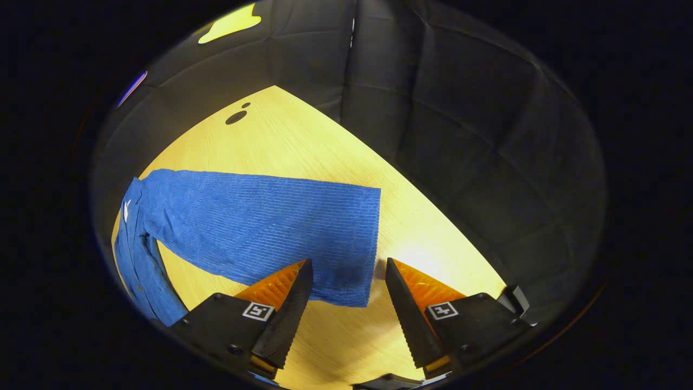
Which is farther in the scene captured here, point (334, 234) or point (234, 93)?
point (234, 93)

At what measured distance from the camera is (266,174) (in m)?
0.19

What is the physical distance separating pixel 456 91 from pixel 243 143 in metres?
0.50

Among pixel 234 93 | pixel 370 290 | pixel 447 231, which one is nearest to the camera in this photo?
pixel 370 290

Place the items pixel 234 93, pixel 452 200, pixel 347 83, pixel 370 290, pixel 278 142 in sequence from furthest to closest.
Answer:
pixel 452 200
pixel 347 83
pixel 234 93
pixel 278 142
pixel 370 290

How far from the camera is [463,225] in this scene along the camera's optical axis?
1.962ft

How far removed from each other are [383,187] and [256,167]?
154mm

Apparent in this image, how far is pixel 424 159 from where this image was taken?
559mm

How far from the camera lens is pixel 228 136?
0.765ft

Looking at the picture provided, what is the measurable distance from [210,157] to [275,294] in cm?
26.4

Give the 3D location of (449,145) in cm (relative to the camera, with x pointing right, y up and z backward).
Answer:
(31.1, 18.8, -44.7)

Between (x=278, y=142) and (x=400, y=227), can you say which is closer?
(x=400, y=227)

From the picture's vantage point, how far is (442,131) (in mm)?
432

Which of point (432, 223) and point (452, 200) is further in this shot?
point (452, 200)

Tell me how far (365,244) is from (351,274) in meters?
0.03

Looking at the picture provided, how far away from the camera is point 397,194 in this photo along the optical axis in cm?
17.0

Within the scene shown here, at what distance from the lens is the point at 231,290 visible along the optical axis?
0.386ft

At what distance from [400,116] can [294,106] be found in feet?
1.25

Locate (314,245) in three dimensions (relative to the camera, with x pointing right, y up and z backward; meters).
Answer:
(-0.030, -0.046, -0.147)

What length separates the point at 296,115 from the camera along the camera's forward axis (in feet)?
0.81

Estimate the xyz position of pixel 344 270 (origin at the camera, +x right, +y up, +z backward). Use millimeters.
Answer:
(-3, -68, -135)

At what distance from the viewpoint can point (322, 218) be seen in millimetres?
160

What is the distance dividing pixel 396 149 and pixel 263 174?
55.7cm
